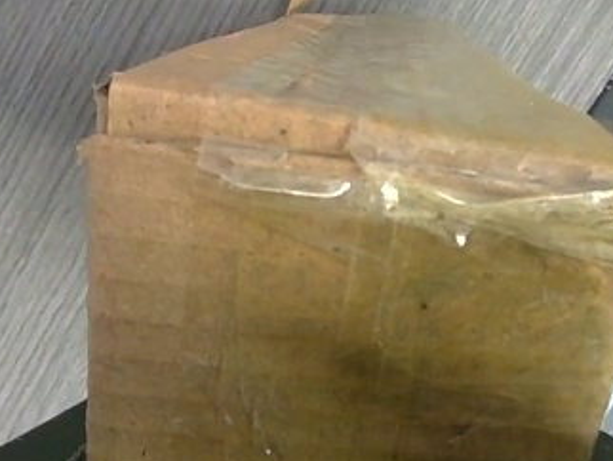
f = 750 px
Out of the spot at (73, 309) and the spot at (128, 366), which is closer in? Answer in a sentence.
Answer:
The closer one is the spot at (128, 366).
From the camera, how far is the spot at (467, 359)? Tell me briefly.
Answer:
Depth: 7.0 cm.
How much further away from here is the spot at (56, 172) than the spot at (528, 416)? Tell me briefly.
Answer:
Roughly 15.2 cm farther from the camera.
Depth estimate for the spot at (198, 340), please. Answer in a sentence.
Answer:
It's roughly 7.0 cm from the lens.
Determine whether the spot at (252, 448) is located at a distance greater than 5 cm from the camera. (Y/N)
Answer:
Y.
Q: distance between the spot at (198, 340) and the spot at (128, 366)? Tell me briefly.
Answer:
roughly 0.7 cm
